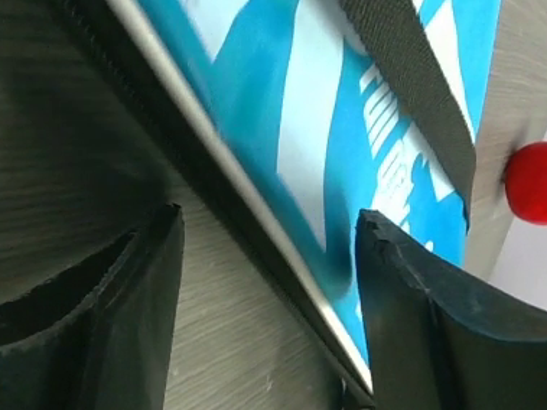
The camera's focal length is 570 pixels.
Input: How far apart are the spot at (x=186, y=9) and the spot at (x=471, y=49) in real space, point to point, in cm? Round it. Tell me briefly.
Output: 14 cm
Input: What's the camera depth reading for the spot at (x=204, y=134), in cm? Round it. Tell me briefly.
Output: 11 cm from the camera.
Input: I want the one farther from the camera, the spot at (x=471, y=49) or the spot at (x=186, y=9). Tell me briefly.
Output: The spot at (x=471, y=49) lies farther out.
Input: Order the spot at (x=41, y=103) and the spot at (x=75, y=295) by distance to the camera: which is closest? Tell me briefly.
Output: It's the spot at (x=75, y=295).
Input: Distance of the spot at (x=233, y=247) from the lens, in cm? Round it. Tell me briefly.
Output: Close to 19 cm.
